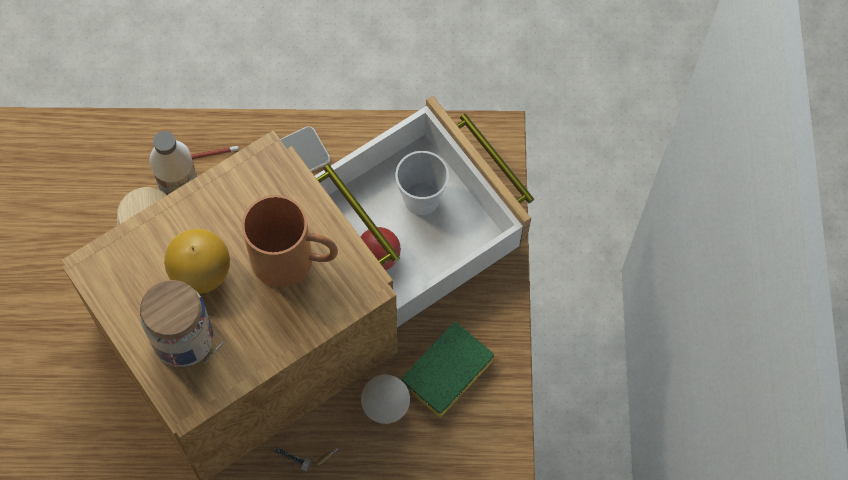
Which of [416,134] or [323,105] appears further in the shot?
[323,105]

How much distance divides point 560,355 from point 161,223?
3.595 ft

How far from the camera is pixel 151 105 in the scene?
2996 millimetres

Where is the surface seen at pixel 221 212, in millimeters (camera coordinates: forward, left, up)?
(1920, 261, 35)

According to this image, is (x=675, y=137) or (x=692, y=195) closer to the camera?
(x=692, y=195)

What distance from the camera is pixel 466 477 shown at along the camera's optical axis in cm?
202.5

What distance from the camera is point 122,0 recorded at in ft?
10.138

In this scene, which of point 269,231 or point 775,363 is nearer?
point 775,363

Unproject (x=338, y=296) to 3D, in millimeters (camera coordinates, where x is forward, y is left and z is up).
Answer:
(1877, 108, -71)

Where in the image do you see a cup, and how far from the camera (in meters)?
(422, 181), 2.165 meters

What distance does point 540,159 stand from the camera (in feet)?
9.711

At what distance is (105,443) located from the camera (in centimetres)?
203.8

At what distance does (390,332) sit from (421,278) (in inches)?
5.75

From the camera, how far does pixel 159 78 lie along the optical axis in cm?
302.0

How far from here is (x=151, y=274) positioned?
1.886 m

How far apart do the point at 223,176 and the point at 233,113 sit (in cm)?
31.5

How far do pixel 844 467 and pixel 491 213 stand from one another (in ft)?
2.624

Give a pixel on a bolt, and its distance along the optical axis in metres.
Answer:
(303, 462), 2.018 metres

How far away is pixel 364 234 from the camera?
2088 millimetres
